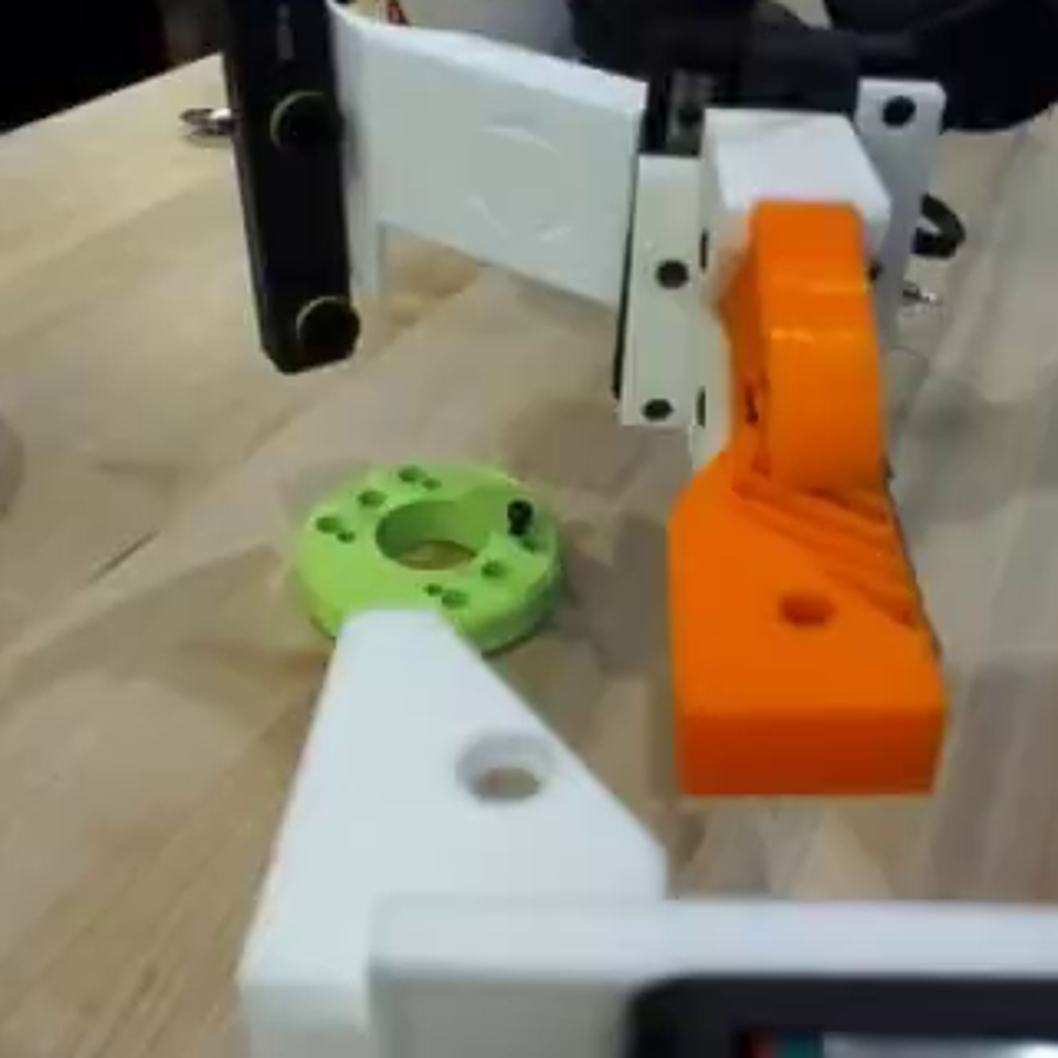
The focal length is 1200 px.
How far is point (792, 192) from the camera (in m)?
0.226
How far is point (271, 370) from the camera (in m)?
0.517
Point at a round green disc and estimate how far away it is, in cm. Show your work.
Pixel: (436, 542)
Edges: (298, 558), (558, 558)
Size in pixels = 558 - 298 = 260 px
True size ~ 8.5 cm
Depth = focal length * true size / size in pixels = 1200 * 8.5 / 260 = 39.2 cm
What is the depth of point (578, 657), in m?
0.395
